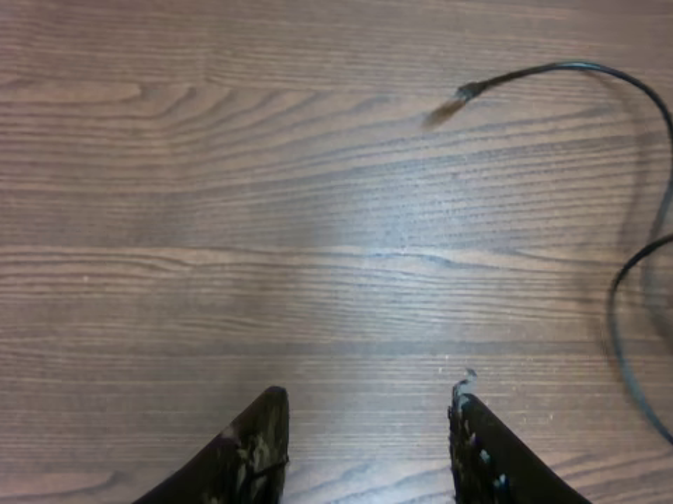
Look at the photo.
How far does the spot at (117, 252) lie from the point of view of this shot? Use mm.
It's roughly 347 mm from the lens.
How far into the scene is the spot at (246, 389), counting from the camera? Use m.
Depth: 0.344 m.
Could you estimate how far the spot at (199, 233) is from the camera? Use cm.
34.9 cm.
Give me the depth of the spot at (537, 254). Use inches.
About 13.9 in from the camera.
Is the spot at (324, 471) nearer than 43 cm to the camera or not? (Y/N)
Y
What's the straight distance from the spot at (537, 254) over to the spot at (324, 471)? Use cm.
Approximately 23.6 cm.
